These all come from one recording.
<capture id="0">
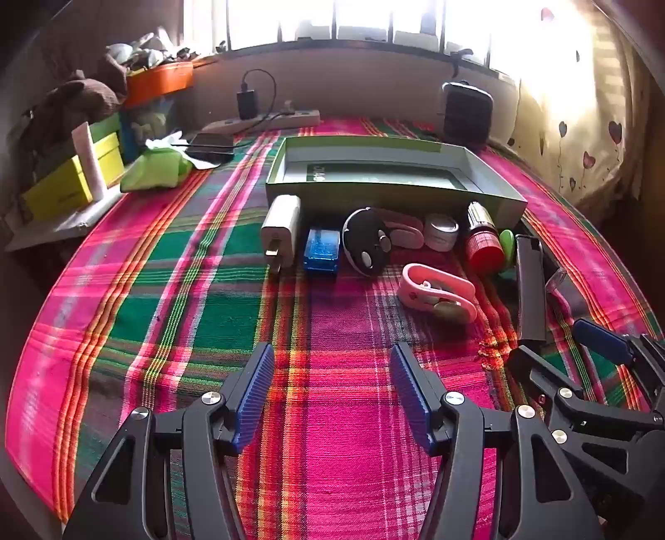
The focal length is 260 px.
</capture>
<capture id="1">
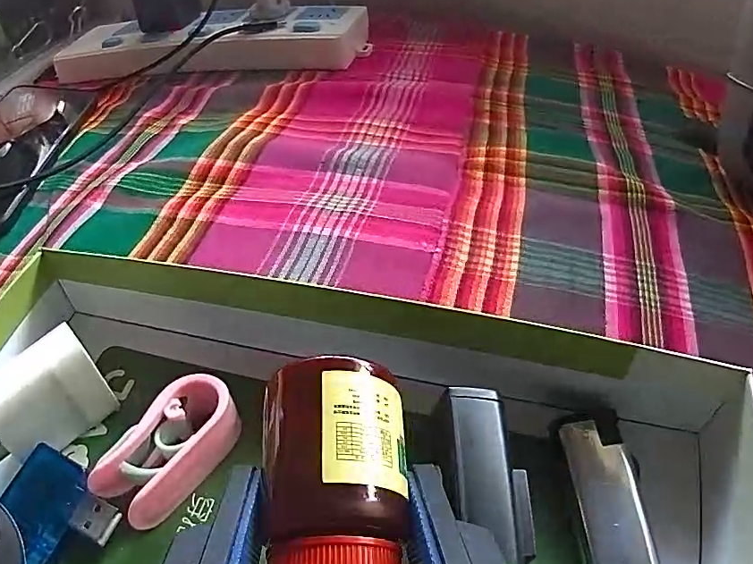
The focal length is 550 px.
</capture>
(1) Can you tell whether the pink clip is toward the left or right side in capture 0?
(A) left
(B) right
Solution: (B)
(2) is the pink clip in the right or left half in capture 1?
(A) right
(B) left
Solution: (B)
